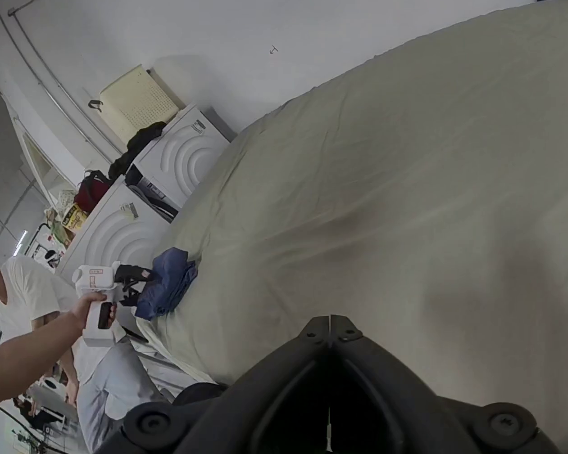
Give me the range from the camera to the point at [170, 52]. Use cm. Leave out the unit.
128.6
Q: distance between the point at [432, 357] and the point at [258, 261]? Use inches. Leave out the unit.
12.3
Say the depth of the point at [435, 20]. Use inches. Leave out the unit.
25.9
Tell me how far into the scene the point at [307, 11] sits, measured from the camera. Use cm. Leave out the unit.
85.8
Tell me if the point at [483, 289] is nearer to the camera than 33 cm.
Yes
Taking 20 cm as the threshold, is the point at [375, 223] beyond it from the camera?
Yes
